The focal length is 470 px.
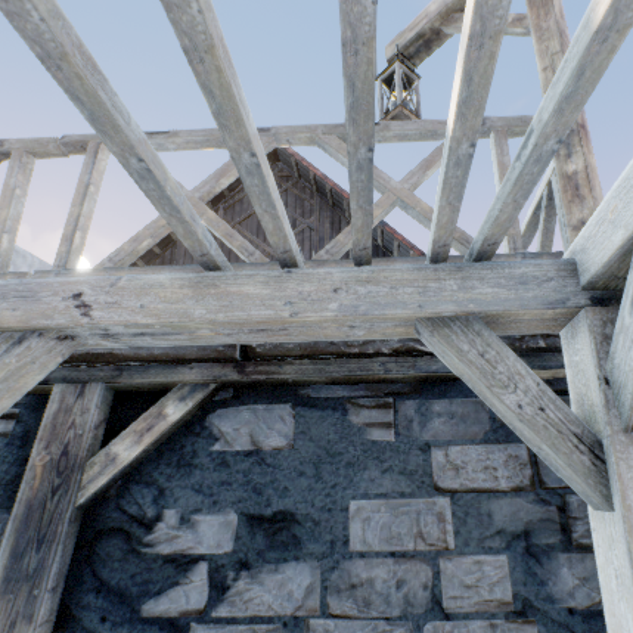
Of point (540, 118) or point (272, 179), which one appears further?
point (272, 179)

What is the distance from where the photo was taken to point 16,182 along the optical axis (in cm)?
318

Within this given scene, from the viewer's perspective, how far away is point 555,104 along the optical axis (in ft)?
3.33

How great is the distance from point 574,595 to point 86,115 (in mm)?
2385

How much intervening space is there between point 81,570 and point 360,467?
1.34 m

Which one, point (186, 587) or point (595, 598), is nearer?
point (595, 598)

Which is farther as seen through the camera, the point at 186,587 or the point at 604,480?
the point at 186,587

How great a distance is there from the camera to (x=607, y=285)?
5.01 ft

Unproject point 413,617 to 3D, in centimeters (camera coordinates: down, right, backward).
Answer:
(128, 42, -189)

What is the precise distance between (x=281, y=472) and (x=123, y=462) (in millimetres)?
768

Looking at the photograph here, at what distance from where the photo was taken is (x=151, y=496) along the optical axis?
2.34 m

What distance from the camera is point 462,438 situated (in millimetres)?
2259

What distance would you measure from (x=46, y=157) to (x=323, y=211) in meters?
6.74

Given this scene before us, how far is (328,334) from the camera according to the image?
1839 mm

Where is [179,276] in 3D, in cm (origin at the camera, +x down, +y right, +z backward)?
(-14, -49, -182)

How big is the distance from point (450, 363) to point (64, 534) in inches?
74.4

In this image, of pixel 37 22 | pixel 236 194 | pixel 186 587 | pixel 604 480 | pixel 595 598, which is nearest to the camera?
pixel 37 22

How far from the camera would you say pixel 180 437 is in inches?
97.9

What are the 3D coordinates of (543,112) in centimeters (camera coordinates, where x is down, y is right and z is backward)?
(-47, 53, -108)

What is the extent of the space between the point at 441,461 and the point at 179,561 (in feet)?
4.26

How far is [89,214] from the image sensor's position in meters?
3.10

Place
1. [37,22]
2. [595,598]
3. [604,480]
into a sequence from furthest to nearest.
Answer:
[595,598] → [604,480] → [37,22]

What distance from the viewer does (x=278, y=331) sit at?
5.96 feet
